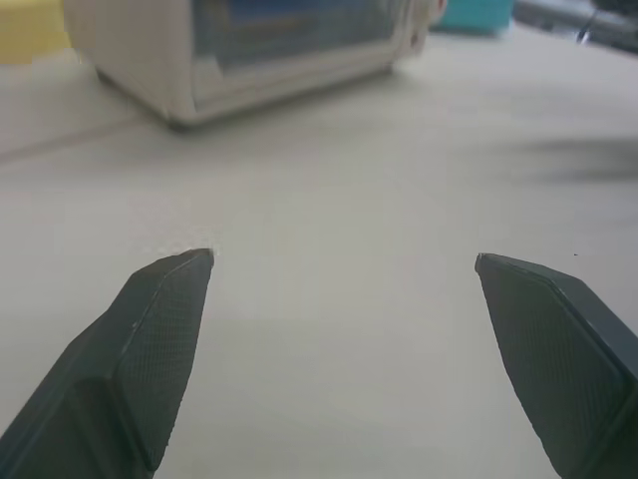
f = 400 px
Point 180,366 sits 3.1 inches from the camera.
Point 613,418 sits 2.3 inches from the camera.
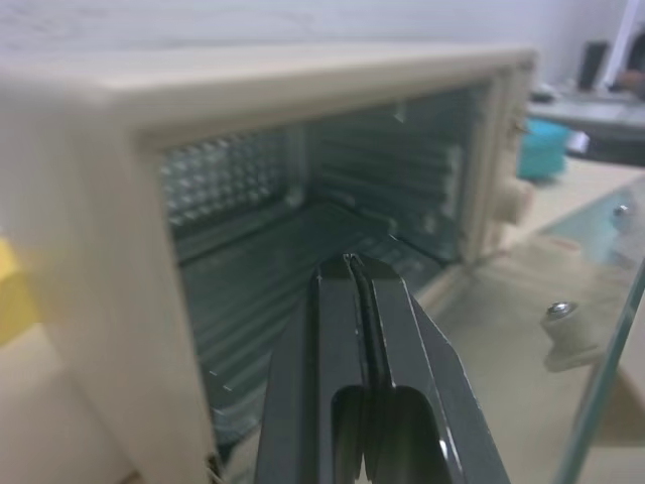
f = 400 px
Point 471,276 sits 13.2 inches from the camera.
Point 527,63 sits 9.5 inches from the camera.
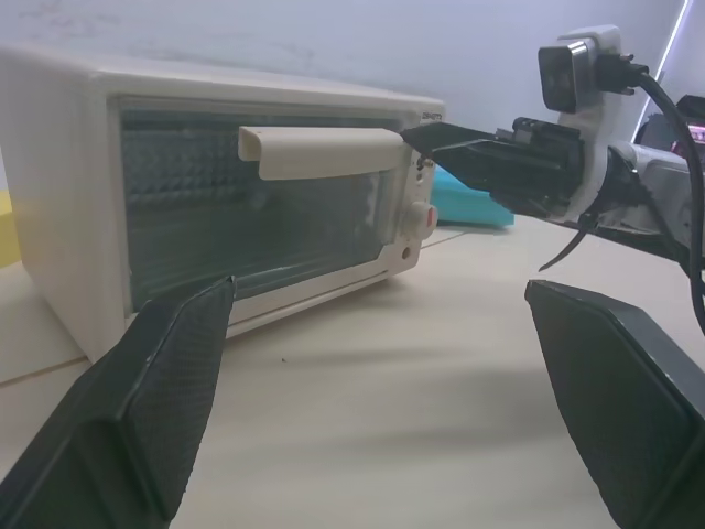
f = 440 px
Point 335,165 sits 10.2 inches from the camera.
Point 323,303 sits 14.7 inches from the camera.
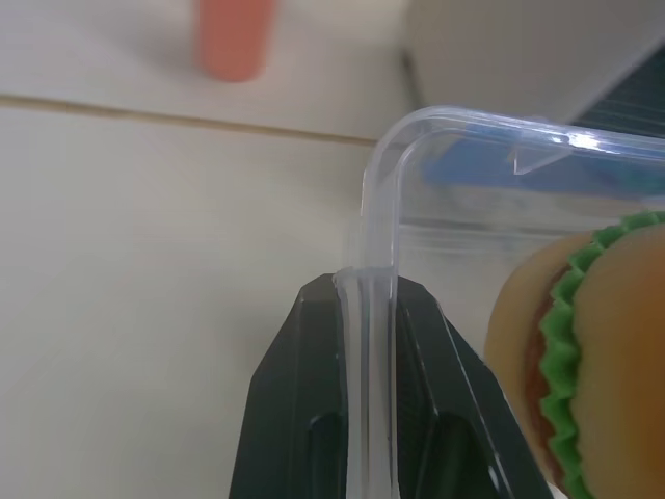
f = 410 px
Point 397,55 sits 11.5 inches from the camera.
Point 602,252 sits 3.8 inches from the camera.
